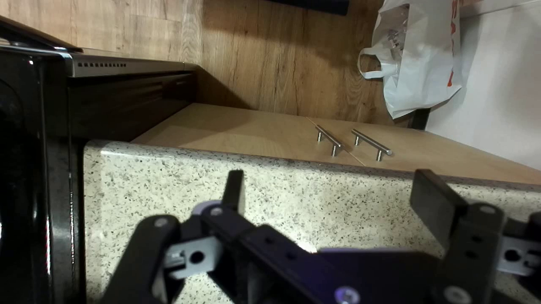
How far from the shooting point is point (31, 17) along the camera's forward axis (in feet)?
3.630

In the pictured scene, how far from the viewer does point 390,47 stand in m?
1.151

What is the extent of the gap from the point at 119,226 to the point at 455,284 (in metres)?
0.392

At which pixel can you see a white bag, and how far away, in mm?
[422,63], 1005 mm

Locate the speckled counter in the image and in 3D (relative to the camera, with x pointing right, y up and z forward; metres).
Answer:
(169,182), at (-0.125, -0.036, 0.374)

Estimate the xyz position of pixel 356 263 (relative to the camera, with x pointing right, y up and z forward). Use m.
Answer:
(0.025, -0.033, 0.092)

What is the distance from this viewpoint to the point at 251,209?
1.285 ft

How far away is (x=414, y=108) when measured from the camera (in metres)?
1.124

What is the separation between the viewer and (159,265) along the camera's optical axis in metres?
0.088

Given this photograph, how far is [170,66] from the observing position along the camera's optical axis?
29.60 inches

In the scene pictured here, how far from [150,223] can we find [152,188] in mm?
289

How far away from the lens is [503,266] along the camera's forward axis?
11.6 centimetres

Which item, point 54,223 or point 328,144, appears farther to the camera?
point 328,144

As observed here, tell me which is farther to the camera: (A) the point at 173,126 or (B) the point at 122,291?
(A) the point at 173,126

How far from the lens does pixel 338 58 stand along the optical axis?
4.050 feet

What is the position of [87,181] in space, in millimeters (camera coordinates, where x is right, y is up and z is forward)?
(-219, -34, 366)

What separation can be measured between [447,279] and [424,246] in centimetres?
40.3

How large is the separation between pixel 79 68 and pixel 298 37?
38.82 inches

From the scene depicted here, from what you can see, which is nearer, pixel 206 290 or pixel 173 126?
pixel 206 290
